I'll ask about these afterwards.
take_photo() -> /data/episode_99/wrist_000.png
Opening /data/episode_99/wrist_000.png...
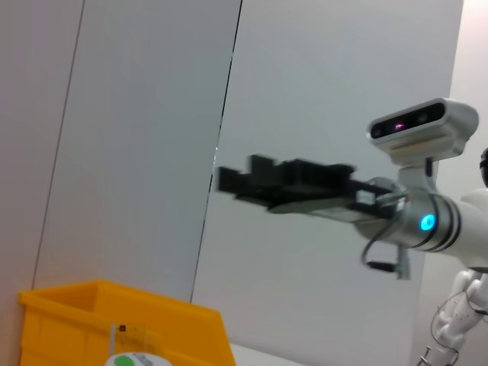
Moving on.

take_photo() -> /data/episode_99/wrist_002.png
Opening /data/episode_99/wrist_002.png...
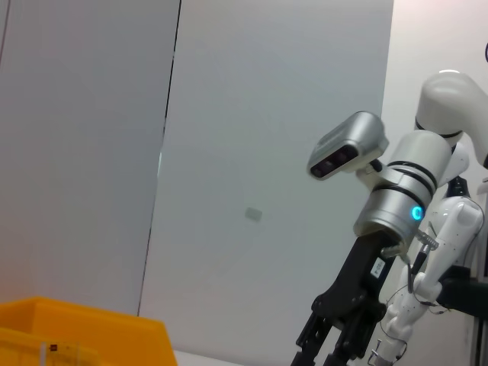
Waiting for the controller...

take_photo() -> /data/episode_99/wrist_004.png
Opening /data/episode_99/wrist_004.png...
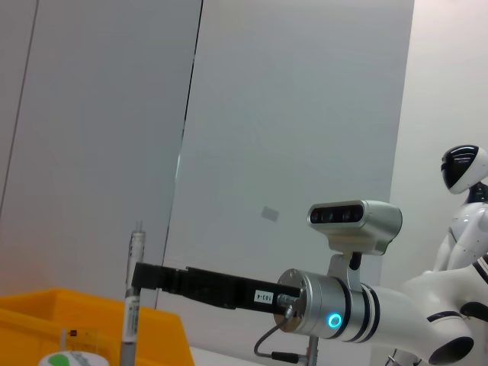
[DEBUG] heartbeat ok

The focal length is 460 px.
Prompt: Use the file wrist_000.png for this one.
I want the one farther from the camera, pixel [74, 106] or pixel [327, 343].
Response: pixel [327, 343]

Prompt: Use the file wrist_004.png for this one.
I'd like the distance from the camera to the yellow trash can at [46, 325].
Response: 18.5 inches

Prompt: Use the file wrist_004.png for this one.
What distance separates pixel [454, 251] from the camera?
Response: 71.7 inches

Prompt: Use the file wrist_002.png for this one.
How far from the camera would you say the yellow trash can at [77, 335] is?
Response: 22.8 inches

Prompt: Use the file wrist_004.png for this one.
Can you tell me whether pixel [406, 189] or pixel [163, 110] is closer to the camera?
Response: pixel [163, 110]

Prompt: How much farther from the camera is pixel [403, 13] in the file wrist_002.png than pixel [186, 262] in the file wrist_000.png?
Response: 66.8 inches

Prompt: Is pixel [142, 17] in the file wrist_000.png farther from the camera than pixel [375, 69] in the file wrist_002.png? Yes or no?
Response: no

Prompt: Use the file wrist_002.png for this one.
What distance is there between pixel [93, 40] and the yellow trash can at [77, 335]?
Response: 15.8 inches

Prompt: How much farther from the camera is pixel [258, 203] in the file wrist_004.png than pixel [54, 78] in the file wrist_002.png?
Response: 10.2 inches

